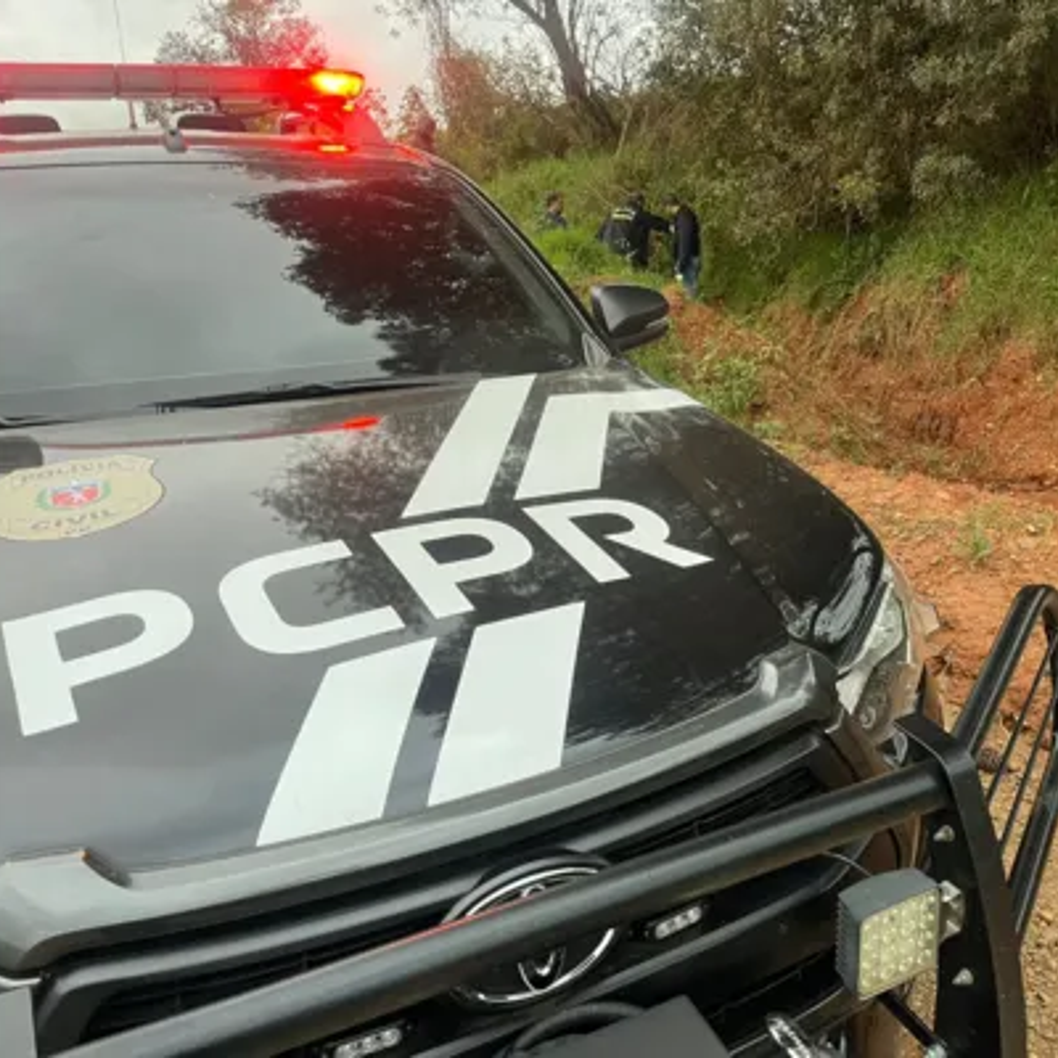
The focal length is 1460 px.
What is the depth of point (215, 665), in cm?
194.5
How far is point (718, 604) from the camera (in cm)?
215.5
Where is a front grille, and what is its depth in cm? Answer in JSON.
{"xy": [339, 948], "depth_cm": 179.4}
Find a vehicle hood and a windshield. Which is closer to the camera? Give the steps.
Vehicle hood: pixel (384, 628), depth ~ 202.1 cm
Windshield: pixel (255, 281), depth ~ 283.5 cm
Comparison: 202.1 < 283.5
Answer: vehicle hood
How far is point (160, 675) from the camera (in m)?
1.93
